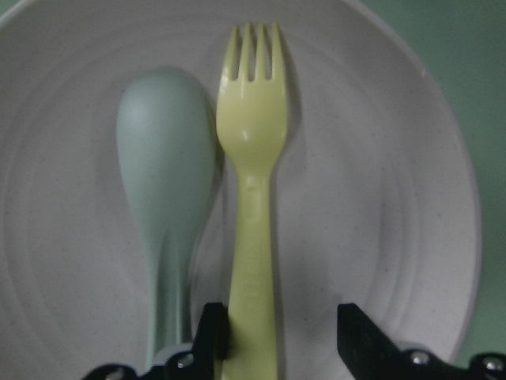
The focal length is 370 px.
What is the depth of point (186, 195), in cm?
13.7
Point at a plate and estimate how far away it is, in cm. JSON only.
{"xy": [376, 210], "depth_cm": 14.8}
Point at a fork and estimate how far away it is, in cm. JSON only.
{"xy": [251, 119], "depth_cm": 13.8}
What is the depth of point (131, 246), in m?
0.153
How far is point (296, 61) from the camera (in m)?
0.146
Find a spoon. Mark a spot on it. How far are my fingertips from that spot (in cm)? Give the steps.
Where the fingertips would meet: at (281, 323), depth ≈ 16.0 cm
Spoon: at (164, 127), depth ≈ 13.8 cm
Forward = object depth − fingertip depth = 13.8 − 16.0 = -2.2 cm
Right of the fingertips ≈ -4.6 cm
Down from the fingertips ≈ -8.2 cm
Distance = √(forward² + right² + down²) = √((-2.2)² + (-4.6)² + (-8.2)²) = 9.7 cm
